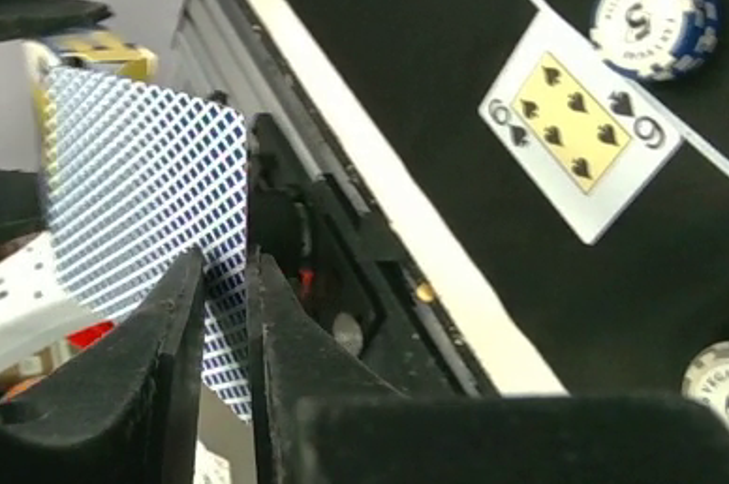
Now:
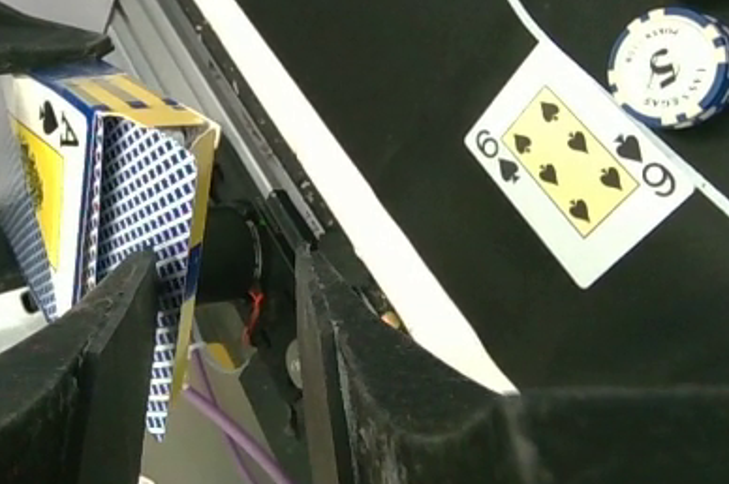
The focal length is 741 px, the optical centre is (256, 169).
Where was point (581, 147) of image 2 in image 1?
[580, 107]
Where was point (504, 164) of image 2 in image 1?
[514, 129]
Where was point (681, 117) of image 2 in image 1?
[655, 67]
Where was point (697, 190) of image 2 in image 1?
[684, 139]
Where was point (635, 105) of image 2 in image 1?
[616, 60]
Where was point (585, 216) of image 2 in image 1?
[586, 174]
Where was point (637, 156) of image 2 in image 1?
[629, 111]
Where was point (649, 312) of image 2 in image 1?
[647, 263]
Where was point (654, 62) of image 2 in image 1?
[630, 17]
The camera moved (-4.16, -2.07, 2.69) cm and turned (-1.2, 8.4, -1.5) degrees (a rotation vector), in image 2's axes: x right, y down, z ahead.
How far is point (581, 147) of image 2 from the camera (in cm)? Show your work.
Same point in image 1: (580, 107)
Lens distortion: small
With the camera's turn undone = (580, 107) rotated by (1.2, -8.4, 1.5) degrees = (460, 102)
Disparity in x = 460 - 581 = -121 px
Pixels from centre = 460 - 256 = 204 px
Depth = (focal length · move right - pixels from centre · move ahead) / disparity = (741 · (-4.16) - 204 · 2.69) / (-121) = (-3082.56 - 548.76) / (-121) = -3631.32 / (-121) = 30.0 cm
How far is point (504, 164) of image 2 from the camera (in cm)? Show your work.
Same point in image 1: (514, 129)
Lens distortion: small
With the camera's turn undone = (514, 129) rotated by (1.2, -8.4, 1.5) degrees = (399, 120)
Disparity in x = 399 - 504 = -105 px
Pixels from centre = 399 - 256 = 143 px
Depth = (focal length · move right - pixels from centre · move ahead) / disparity = (741 · (-4.16) - 143 · 2.69) / (-105) = (-3082.56 - 384.67) / (-105) = -3467.23 / (-105) = 33.0 cm
